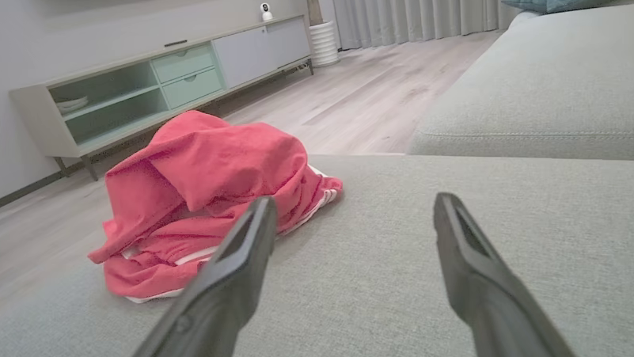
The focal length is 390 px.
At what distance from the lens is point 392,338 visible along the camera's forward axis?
0.238 meters

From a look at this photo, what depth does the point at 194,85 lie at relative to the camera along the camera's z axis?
8.012 feet

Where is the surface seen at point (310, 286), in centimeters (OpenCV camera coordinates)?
(-0.4, 8.3, 30.2)

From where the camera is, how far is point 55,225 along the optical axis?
1657mm

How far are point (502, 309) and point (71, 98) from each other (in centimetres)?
235.8

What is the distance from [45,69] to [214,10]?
1231 millimetres

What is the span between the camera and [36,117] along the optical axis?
77.37 inches

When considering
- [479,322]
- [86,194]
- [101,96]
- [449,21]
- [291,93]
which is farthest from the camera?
[449,21]

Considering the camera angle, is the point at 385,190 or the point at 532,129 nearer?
the point at 385,190

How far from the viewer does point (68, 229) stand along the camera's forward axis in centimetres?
157.3

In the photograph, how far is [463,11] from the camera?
3.438m

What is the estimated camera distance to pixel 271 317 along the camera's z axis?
0.287 metres

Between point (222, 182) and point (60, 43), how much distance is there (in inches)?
91.04

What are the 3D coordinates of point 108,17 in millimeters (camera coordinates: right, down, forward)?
(-1195, -932, 2322)

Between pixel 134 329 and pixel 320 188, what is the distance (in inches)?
7.89

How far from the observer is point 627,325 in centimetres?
19.5

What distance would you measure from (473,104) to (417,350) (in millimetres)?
534

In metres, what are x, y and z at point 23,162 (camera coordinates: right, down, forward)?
(-1.483, -0.080, 2.068)

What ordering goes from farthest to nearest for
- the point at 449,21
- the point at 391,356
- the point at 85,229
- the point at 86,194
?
the point at 449,21
the point at 86,194
the point at 85,229
the point at 391,356

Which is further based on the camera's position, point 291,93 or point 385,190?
point 291,93

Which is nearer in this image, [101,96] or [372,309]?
[372,309]

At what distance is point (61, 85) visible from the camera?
74.19 inches

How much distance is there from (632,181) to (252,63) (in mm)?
2691
